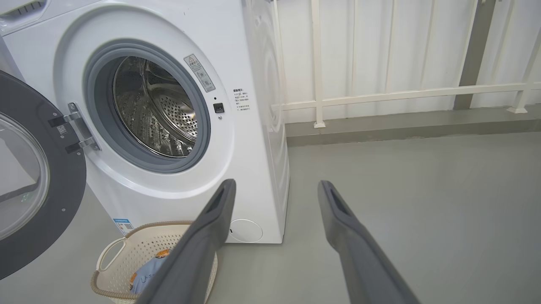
sensor-to-spot at (430, 58) distance: 1064 mm
sensor-to-spot at (69, 267) distance: 698 mm
sensor-to-spot at (359, 78) distance: 1185 mm
